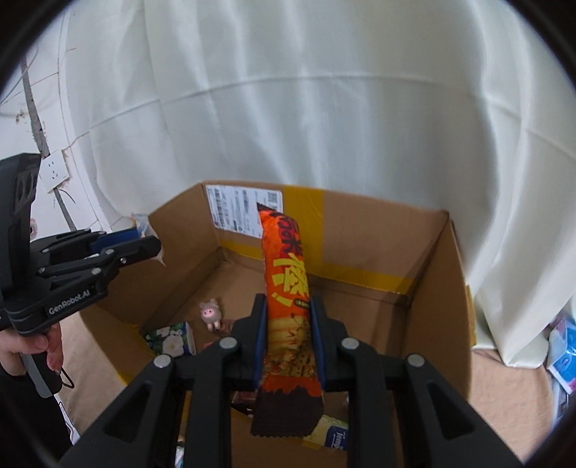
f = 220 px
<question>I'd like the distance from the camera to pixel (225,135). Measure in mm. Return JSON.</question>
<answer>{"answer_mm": 238}</answer>
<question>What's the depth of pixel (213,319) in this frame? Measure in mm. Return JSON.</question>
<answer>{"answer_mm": 276}</answer>
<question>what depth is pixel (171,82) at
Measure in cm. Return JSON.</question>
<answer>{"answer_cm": 19.1}</answer>
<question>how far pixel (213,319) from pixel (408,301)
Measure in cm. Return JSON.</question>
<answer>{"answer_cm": 26.5}</answer>
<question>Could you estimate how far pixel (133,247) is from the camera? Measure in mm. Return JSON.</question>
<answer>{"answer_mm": 136}</answer>
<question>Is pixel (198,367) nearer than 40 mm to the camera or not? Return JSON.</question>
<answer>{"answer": false}</answer>
